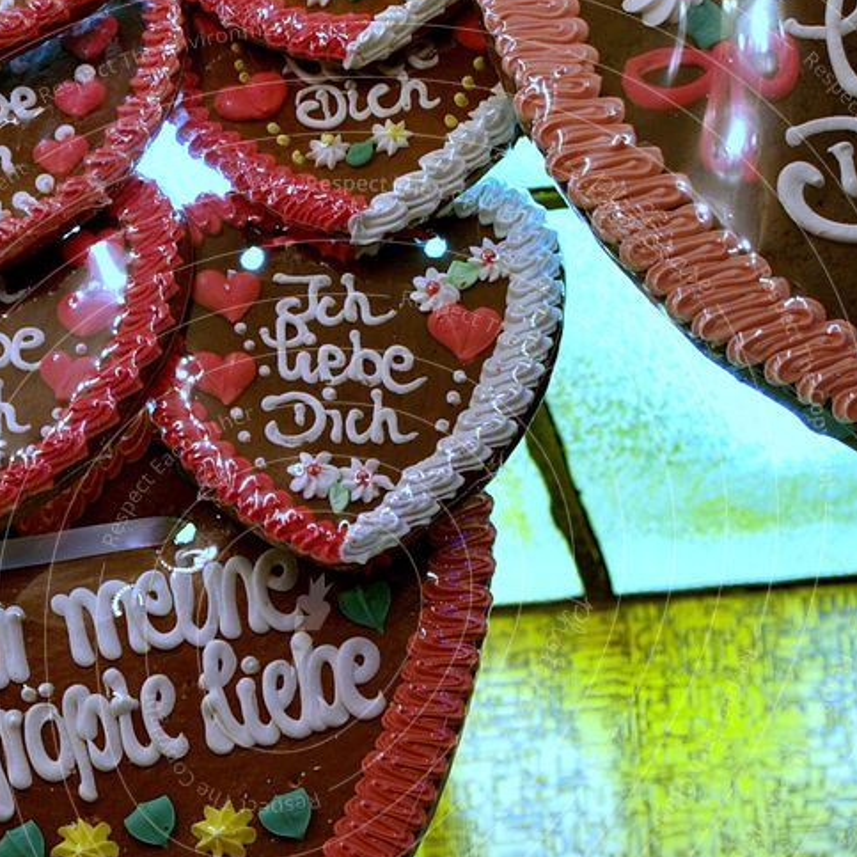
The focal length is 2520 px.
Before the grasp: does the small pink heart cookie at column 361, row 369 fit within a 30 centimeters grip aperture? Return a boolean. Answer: True
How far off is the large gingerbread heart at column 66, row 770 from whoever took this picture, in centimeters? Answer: 105.0
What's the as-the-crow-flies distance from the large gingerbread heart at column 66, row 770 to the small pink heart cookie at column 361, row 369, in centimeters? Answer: 20.6
